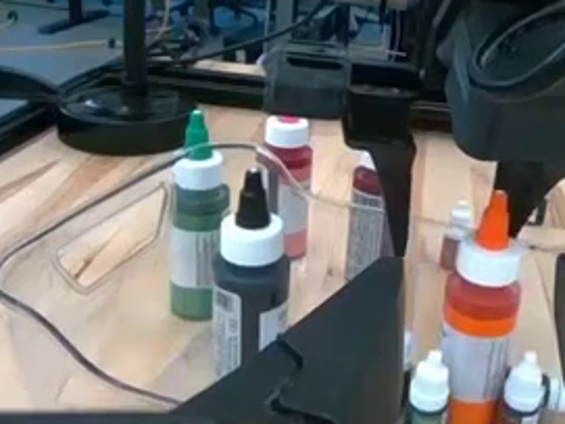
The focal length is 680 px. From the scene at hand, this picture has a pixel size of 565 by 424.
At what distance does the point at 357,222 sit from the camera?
0.44m

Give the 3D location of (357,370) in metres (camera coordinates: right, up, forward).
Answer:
(0.008, -0.016, 0.070)

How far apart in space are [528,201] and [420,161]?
0.36 m

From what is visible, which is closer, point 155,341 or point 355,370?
point 355,370

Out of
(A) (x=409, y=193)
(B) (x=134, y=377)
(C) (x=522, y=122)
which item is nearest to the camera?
(C) (x=522, y=122)

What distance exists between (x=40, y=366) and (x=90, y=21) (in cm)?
447.1

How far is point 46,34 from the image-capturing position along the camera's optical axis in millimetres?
4350

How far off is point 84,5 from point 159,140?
4297 mm

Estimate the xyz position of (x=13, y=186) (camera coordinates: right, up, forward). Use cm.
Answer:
(-20.3, 2.1, 57.4)

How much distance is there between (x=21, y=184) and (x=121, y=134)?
9.9 centimetres

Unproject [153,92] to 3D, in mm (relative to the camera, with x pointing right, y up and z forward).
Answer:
(-127, 122, 723)

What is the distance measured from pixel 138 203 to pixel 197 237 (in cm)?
17.9

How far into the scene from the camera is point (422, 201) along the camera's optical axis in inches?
22.71

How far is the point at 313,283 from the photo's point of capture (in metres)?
0.46

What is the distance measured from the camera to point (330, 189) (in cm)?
59.5

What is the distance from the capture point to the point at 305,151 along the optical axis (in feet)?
1.49

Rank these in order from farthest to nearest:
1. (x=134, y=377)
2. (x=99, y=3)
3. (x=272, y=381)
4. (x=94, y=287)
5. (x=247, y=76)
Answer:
(x=99, y=3) → (x=247, y=76) → (x=94, y=287) → (x=134, y=377) → (x=272, y=381)

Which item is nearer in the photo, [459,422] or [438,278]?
[459,422]

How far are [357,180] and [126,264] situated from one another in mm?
164

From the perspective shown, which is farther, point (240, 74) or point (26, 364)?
point (240, 74)

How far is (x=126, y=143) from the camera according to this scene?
2.118 ft

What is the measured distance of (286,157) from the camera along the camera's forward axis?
0.45m

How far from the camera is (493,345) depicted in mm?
313
